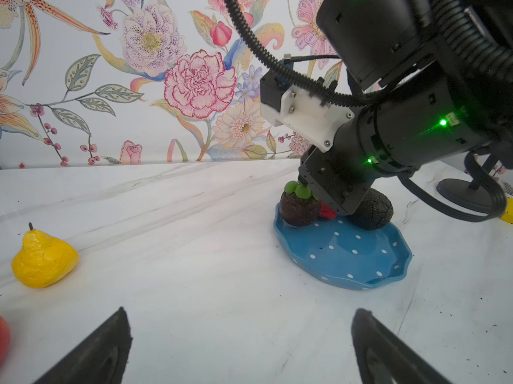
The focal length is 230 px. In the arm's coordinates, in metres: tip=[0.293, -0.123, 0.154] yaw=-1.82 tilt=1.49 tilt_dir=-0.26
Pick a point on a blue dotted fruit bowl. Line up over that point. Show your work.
Blue dotted fruit bowl: pixel (354, 257)
Going straight down, the gripper lands: below the picture
Error right in the picture ≈ 0.169 m
Error up in the picture ≈ 0.169 m
Picture right, in the arm's axes = (cos(yaw), sin(yaw)) = (cos(-1.82), sin(-1.82)) = (-0.247, -0.969)
Picture up, in the arm's axes = (-sin(yaw), cos(yaw)) = (0.969, -0.247)
Move = error right · picture right + error up · picture up = 0.169 · (-0.247, -0.969) + 0.169 · (0.969, -0.247) = (0.122, -0.206) m
Goal = tip + move = (0.293, -0.123) + (0.122, -0.206) = (0.415, -0.329) m
Distance to move = √(0.122² + (-0.206)²) = 0.239 m
Lined up before moving (within 0.02 m)? 0.239 ≥ 0.02, so no
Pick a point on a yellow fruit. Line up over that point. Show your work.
Yellow fruit: pixel (45, 259)
Going straight down, the gripper lands: below the picture
Error right in the picture ≈ -0.198 m
Error up in the picture ≈ 0.117 m
Picture right, in the arm's axes = (cos(yaw), sin(yaw)) = (cos(-1.82), sin(-1.82)) = (-0.247, -0.969)
Picture up, in the arm's axes = (-sin(yaw), cos(yaw)) = (0.969, -0.247)
Move = error right · picture right + error up · picture up = -0.198 · (-0.247, -0.969) + 0.117 · (0.969, -0.247) = (0.162, 0.163) m
Goal = tip + move = (0.293, -0.123) + (0.162, 0.163) = (0.455, 0.040) m
Distance to move = √(0.162² + 0.163²) = 0.230 m
Lined up before moving (within 0.02 m)? 0.230 ≥ 0.02, so no
